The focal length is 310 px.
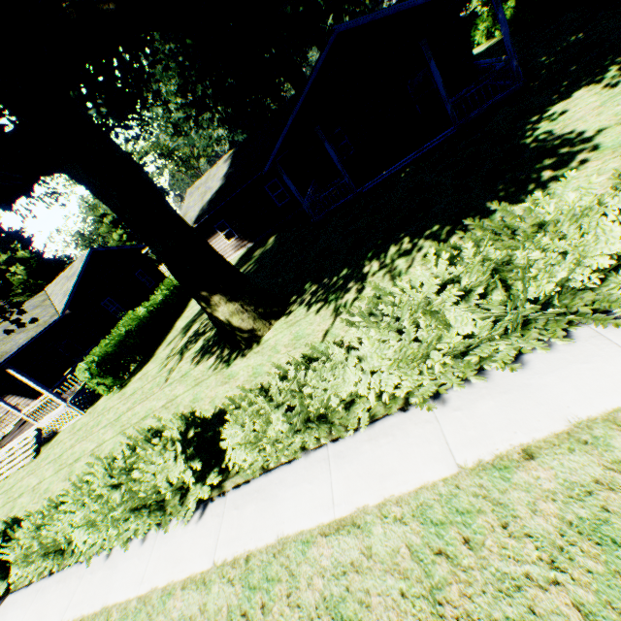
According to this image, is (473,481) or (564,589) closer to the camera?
(564,589)

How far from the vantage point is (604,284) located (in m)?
4.04

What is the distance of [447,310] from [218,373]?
25.5ft

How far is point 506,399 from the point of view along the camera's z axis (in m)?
3.92

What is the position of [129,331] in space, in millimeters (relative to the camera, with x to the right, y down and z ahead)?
(-10272, 1184, 17625)

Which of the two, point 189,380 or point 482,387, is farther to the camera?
point 189,380

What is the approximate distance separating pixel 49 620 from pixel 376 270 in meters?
10.4

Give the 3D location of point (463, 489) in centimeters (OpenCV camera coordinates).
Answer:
(172, 201, 349)

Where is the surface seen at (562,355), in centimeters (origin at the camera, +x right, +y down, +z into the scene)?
(316, 57, 389)

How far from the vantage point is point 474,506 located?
3312 mm

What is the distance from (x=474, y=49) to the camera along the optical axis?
2658 centimetres

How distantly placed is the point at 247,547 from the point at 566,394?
15.6 feet

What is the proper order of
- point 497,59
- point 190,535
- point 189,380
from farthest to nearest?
1. point 497,59
2. point 189,380
3. point 190,535

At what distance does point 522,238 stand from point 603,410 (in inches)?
87.3

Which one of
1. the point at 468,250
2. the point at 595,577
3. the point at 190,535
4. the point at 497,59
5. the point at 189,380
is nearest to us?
the point at 595,577

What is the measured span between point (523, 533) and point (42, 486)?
16.8 meters

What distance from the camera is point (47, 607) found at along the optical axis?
650 centimetres

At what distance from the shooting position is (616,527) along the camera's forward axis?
2613 mm

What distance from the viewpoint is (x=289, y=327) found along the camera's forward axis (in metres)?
9.37

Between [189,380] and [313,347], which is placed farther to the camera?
[189,380]

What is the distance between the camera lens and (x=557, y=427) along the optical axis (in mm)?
3379

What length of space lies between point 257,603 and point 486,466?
3.34 m

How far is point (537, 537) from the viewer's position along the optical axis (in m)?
2.86
